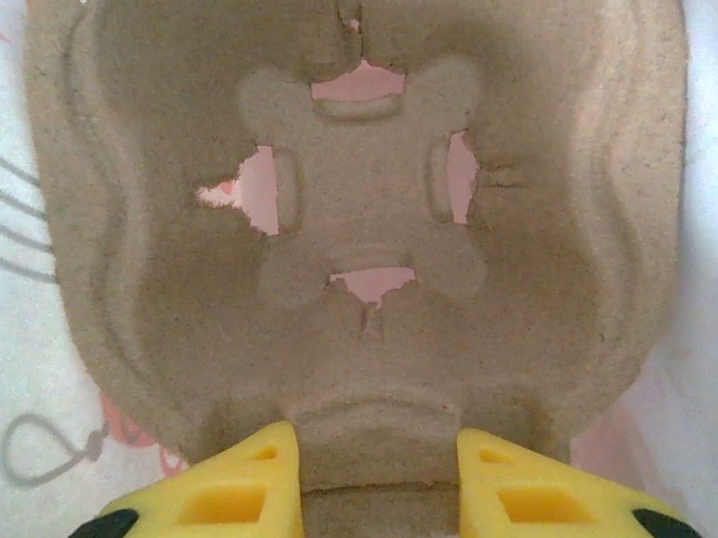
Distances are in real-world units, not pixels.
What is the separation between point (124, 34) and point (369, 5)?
0.05m

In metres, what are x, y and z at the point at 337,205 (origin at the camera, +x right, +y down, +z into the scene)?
(-0.005, -0.016, 0.127)

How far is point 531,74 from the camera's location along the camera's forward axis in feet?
0.30

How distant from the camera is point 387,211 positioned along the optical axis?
128 millimetres

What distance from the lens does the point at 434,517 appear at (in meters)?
0.09

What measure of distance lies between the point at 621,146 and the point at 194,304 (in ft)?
0.28

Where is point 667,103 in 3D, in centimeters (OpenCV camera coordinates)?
(4.9, -2.7, 7.8)

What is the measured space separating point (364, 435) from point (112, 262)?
0.05 meters

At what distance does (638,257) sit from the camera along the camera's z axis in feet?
0.27

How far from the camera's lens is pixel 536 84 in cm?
9.1

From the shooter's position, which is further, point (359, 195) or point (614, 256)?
point (359, 195)

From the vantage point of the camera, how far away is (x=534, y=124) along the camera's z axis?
94mm

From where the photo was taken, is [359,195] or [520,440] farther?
[359,195]

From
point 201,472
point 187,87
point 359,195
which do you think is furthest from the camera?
point 359,195

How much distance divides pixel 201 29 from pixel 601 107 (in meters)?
0.07

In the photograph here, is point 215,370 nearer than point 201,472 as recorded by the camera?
No

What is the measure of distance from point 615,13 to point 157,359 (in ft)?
0.33

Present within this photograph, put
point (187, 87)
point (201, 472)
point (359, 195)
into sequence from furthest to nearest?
point (359, 195) > point (187, 87) > point (201, 472)

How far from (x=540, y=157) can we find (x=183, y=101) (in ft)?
0.23

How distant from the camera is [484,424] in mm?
93

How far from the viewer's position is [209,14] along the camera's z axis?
94mm

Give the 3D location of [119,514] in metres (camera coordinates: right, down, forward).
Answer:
(-0.030, 0.031, 0.063)

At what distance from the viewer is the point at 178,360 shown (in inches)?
3.90
